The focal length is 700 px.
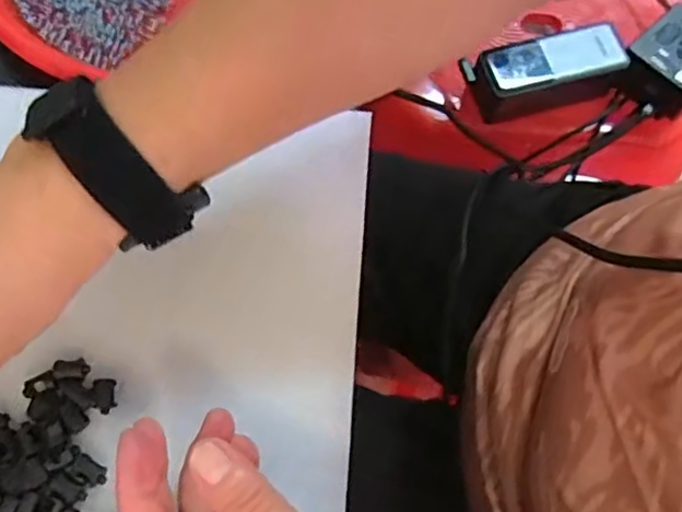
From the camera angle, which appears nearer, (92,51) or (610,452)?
(610,452)

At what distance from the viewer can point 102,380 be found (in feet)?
0.955

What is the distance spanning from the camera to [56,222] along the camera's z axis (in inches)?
8.29

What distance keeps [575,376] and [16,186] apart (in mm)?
256

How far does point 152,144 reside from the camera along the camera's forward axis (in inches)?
8.51

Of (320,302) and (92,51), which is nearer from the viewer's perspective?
(320,302)

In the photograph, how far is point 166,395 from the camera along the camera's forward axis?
0.293m

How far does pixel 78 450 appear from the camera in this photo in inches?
11.07

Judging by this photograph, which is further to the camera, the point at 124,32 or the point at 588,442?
the point at 124,32

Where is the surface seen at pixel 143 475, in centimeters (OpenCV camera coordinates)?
(-7.1, 7.9, 24.5)

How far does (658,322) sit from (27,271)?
25.7 cm

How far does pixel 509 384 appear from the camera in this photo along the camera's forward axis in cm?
38.5

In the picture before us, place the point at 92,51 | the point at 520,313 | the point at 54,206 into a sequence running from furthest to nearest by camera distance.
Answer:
the point at 520,313 > the point at 92,51 > the point at 54,206

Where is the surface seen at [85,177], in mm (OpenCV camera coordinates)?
(-83, -25, 220)

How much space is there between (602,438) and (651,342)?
0.046 m

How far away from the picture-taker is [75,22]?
36.1 cm

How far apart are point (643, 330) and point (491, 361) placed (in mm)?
104

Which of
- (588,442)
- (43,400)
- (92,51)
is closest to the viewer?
(43,400)

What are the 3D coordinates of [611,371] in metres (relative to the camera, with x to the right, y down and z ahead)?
(0.116, 0.050, 0.316)

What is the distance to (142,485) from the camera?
24.3 centimetres

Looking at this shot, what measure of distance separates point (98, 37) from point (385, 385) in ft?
1.918

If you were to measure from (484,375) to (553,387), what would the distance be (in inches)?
2.43

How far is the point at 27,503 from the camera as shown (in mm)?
271
